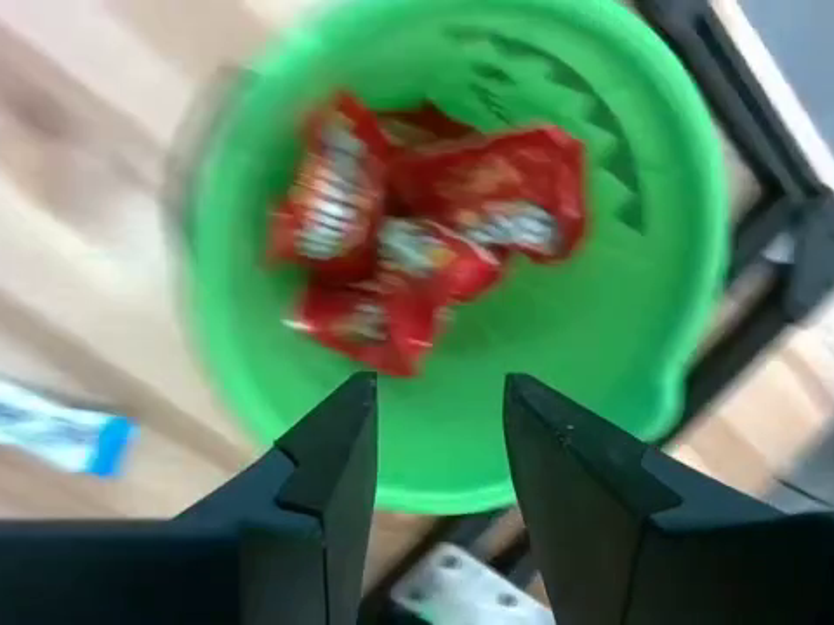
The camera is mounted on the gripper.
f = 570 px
Please provide the x, y, z coordinates, in centimeters, of the red packet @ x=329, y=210 in a frame centered at the closed fingertips of the gripper and aligned with the camera (x right, y down, z forward).

(-3.7, -5.5, 10.0)

